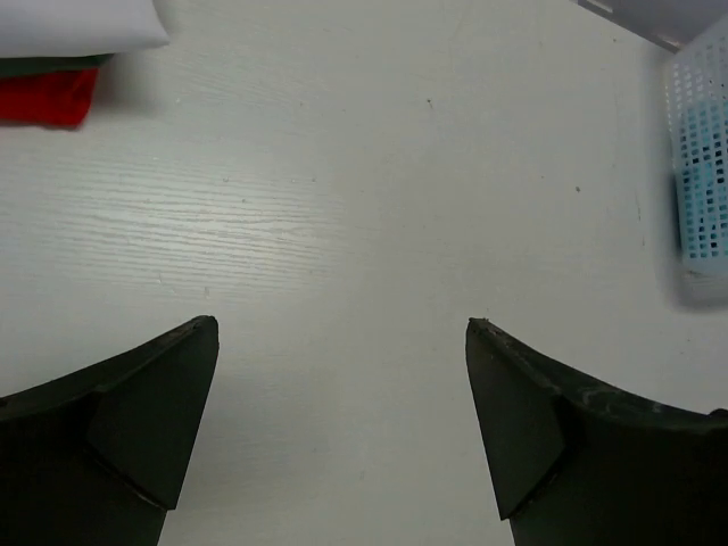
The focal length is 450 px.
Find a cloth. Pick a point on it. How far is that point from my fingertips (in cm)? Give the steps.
Where the fingertips would meet: at (339, 327), depth ≈ 14.9 cm
Cloth: at (47, 99), depth ≈ 26.8 cm
Ahead = object depth - fingertip depth = 26.8 - 14.9 = 11.9 cm
Right of the fingertips ≈ -18.2 cm
Down from the fingertips ≈ -12.5 cm
Distance = √(ahead² + right² + down²) = √(11.9² + (-18.2)² + (-12.5)²) = 25.1 cm
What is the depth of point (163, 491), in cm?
11.0
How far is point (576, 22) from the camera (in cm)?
50.5
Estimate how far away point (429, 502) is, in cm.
38.6
